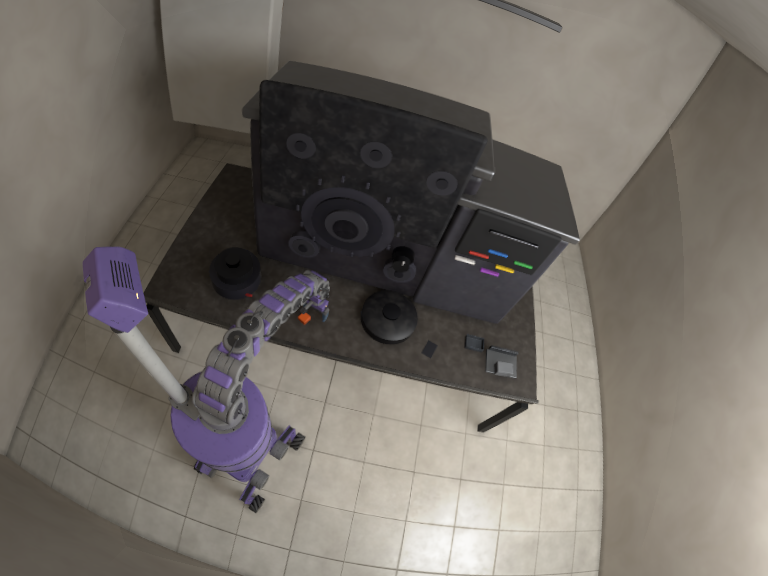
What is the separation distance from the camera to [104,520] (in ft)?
4.688

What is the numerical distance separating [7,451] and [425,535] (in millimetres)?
2710

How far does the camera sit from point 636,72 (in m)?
2.047

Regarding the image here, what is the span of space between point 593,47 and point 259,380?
10.323ft

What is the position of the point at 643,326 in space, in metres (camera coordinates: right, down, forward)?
(1.877, 0.279, 2.316)

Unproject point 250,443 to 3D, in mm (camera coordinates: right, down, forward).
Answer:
(-432, 503, 1115)

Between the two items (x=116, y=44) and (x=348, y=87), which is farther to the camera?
(x=116, y=44)

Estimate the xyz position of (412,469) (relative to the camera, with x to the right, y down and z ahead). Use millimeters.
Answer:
(167, 1065, 2067)

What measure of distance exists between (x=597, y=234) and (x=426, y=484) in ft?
8.857

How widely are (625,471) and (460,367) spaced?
153.6cm

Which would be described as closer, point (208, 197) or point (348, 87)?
point (348, 87)

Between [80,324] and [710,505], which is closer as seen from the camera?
[710,505]

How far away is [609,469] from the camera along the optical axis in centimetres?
218.9

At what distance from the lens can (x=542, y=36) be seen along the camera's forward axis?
206.5 centimetres

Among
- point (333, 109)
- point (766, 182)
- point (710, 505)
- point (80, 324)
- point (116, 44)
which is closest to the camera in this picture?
point (333, 109)

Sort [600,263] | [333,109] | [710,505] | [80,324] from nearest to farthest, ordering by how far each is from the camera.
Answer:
[333,109]
[710,505]
[80,324]
[600,263]

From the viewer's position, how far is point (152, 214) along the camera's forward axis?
2.656m

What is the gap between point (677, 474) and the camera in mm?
1579

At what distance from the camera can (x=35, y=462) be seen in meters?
1.476

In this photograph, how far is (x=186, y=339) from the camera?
219.8 cm

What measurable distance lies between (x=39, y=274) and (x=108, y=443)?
1122 mm

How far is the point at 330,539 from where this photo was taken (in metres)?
1.752

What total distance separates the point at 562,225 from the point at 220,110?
239.1 centimetres
